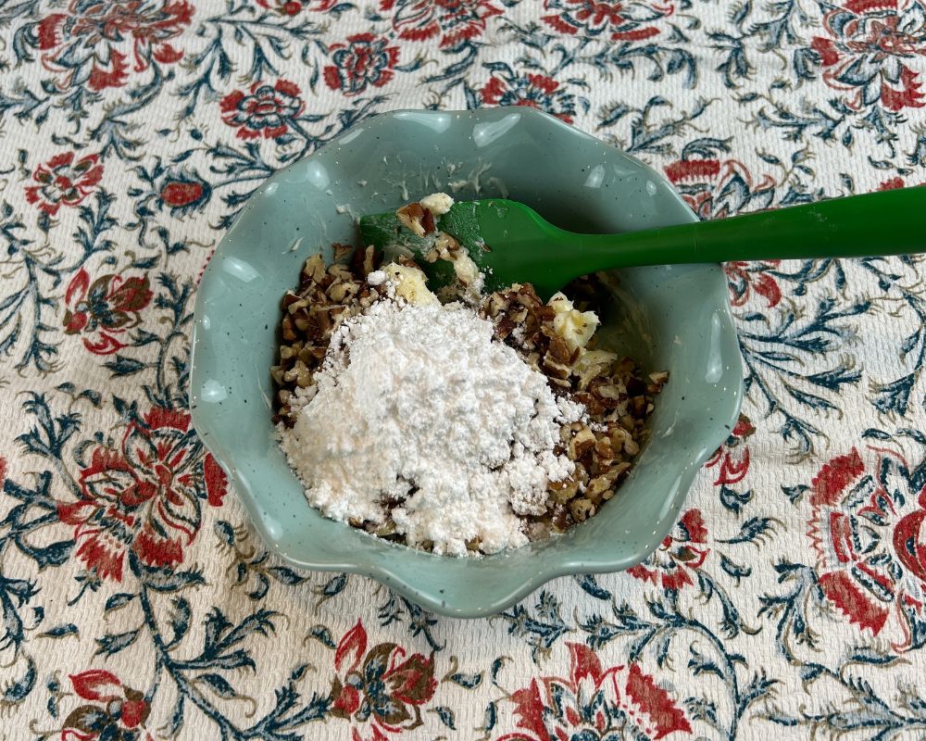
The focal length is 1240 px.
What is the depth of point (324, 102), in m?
0.465
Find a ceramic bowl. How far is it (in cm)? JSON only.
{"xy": [468, 170], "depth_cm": 39.4}
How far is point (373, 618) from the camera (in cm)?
37.7
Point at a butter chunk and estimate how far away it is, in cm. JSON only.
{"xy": [572, 321], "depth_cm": 38.4}
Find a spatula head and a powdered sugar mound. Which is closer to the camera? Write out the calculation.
Spatula head: pixel (477, 235), depth ~ 39.3 cm
Powdered sugar mound: pixel (428, 428), depth ~ 35.3 cm
Depths: 35.3 < 39.3
Closer: powdered sugar mound
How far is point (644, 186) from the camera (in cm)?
38.0
